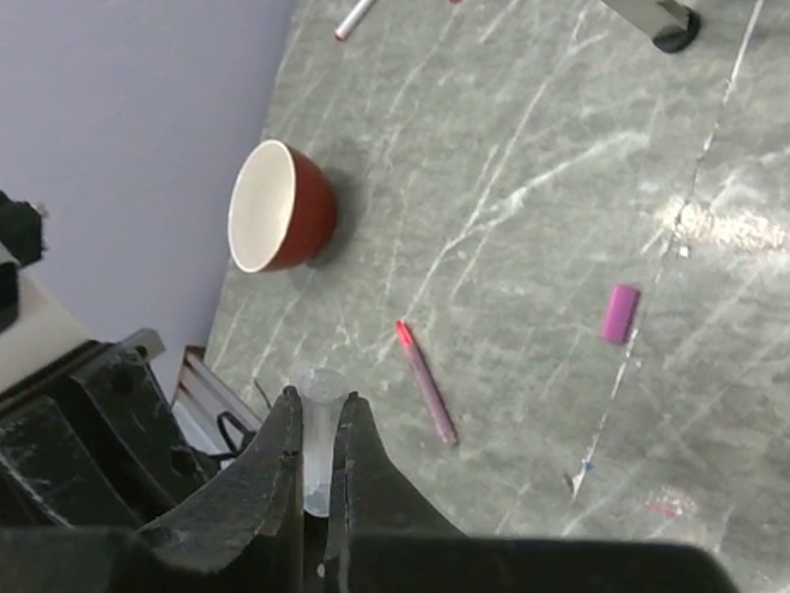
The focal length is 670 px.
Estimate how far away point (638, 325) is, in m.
0.356
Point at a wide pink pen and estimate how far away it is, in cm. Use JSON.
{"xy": [421, 368], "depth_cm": 48.1}
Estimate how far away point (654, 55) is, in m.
0.368
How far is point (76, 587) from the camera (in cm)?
3.3
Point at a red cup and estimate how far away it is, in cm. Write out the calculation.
Location: (288, 234)
Edge pixels: (282, 142), (282, 269)
Span in the image = 269 − 142 = 127 px
Actual span ≈ 11.0 cm
Distance from the camera = focal length × actual span / span in the image = 670 × 11.0 / 127 = 58.0 cm
